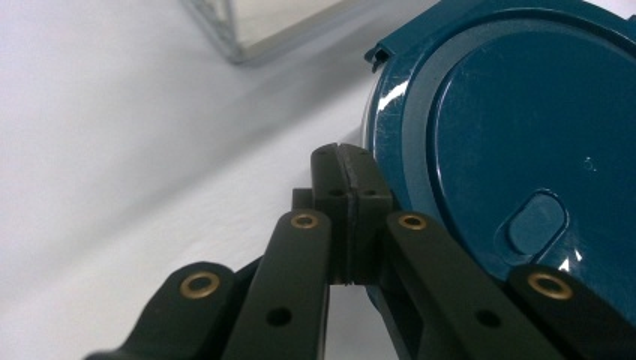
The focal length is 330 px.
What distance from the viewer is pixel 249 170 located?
0.16m

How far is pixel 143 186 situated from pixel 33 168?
0.157 feet

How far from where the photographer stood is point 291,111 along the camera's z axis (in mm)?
173

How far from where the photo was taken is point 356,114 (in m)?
0.18

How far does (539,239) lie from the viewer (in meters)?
0.10

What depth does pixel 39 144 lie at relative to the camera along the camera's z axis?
0.488ft

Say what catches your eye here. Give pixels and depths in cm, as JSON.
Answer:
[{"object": "blue lid", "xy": [509, 141], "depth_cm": 10.9}]

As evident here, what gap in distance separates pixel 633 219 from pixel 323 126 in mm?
128

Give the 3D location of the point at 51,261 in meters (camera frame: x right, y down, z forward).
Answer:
(-0.112, 0.034, 0.135)

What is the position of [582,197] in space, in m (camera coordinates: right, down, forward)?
(0.088, 0.006, 0.108)

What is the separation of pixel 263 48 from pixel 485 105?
0.12 meters

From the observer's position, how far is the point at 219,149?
0.529 ft

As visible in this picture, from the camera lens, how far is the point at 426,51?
113 mm

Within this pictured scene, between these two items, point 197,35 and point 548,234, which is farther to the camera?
point 197,35

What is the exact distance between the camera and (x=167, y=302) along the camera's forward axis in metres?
0.06

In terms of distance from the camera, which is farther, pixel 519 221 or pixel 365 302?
pixel 365 302

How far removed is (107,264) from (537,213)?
0.546 feet
